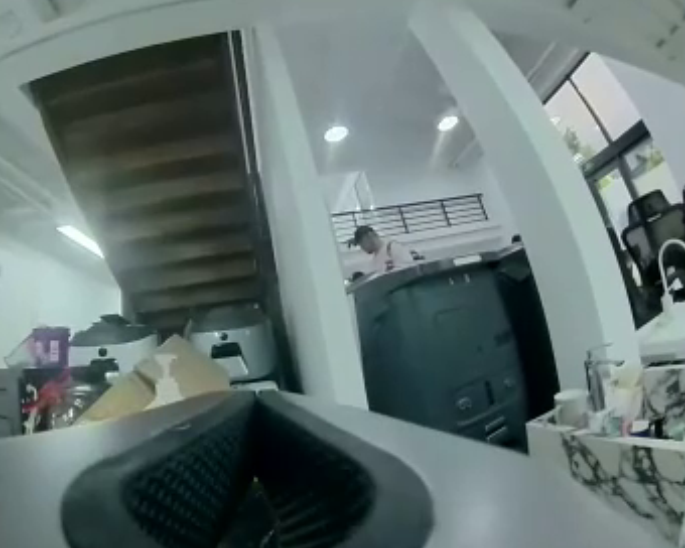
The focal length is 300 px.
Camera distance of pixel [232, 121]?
175 cm

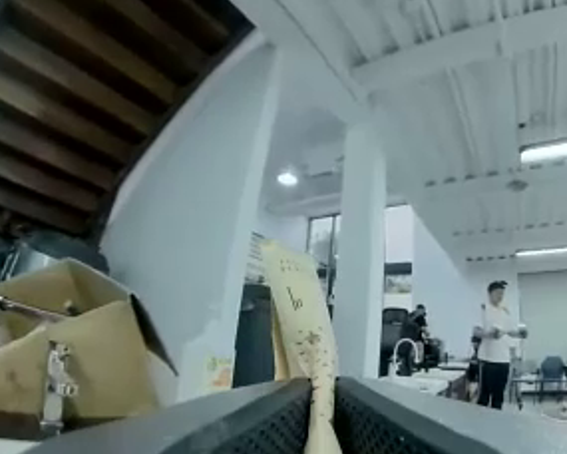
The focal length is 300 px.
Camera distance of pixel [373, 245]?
186 cm

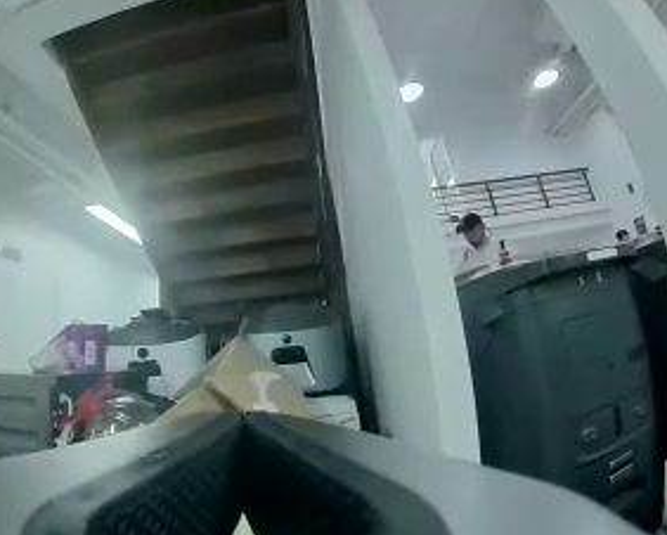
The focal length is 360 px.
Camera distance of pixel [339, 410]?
128 cm

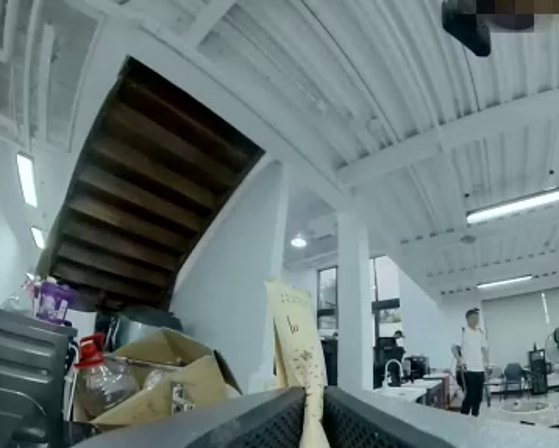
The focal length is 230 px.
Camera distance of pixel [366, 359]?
169 cm

